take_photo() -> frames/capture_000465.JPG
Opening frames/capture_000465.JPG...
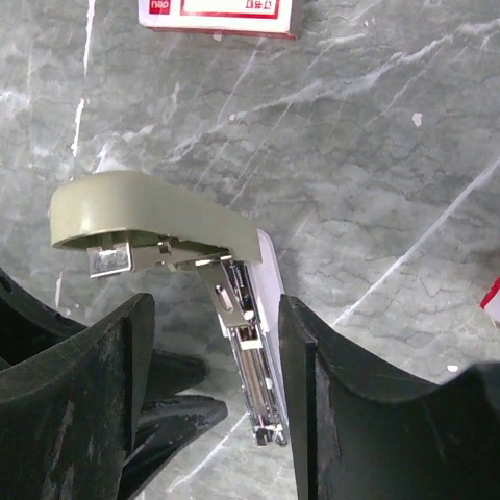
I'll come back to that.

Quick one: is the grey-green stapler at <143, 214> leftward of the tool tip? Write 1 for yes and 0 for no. 1
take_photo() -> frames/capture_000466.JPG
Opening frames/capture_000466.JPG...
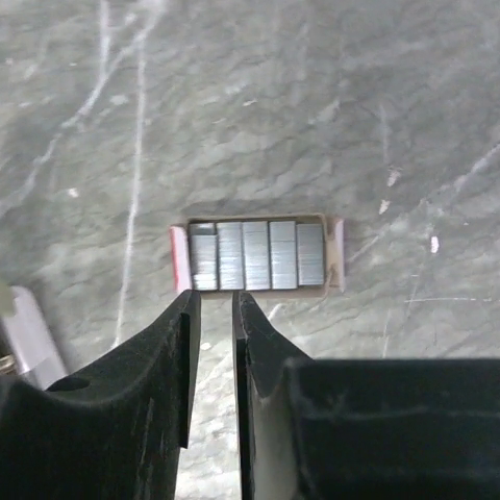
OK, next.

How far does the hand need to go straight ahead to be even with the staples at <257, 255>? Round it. 6 cm.
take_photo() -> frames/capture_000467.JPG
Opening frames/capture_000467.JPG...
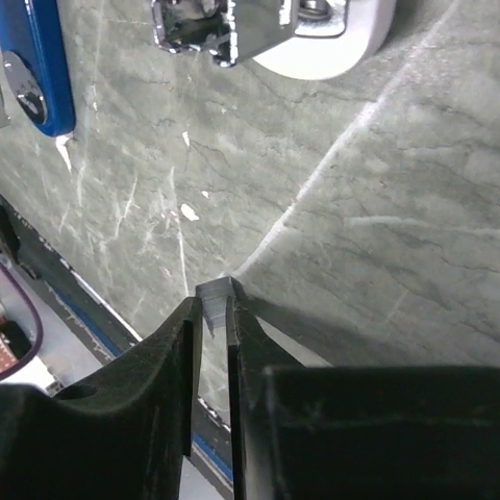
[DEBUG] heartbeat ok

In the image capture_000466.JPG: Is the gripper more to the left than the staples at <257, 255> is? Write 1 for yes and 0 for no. 1
